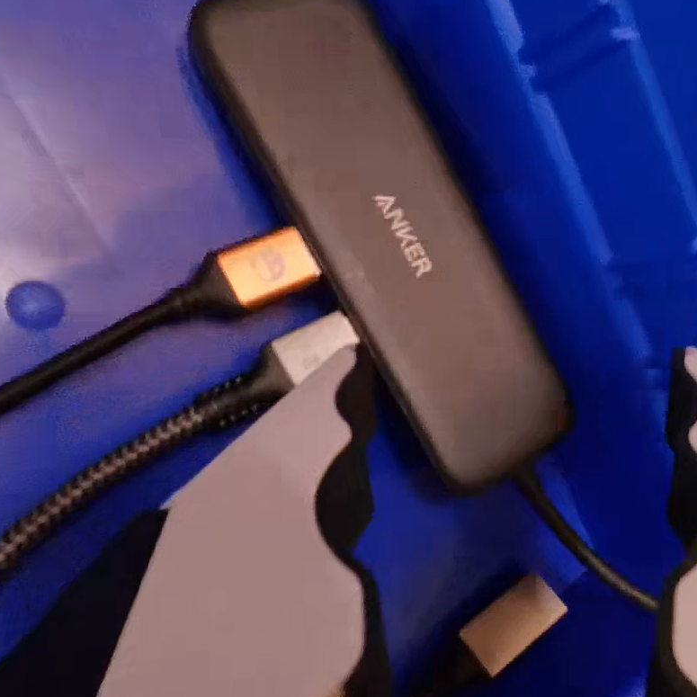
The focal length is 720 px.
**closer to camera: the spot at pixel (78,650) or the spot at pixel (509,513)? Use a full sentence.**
In the comparison between the spot at pixel (78,650) and the spot at pixel (509,513), the closer to the camera is the spot at pixel (78,650).

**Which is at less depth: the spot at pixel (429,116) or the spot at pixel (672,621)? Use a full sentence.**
Checking the spot at pixel (429,116) against the spot at pixel (672,621), the one with less depth is the spot at pixel (672,621).

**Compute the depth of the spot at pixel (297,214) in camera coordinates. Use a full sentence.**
The spot at pixel (297,214) appears at a camera distance of 16.7 centimeters.

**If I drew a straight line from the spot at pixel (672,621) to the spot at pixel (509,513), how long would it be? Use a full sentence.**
The direct distance between the spot at pixel (672,621) and the spot at pixel (509,513) works out to 13.1 centimeters.

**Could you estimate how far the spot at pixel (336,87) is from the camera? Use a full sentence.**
The spot at pixel (336,87) lies at roughly 17.1 centimeters from the camera.

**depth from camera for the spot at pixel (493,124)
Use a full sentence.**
From where the picture was taken, the spot at pixel (493,124) is about 16.5 centimeters away.

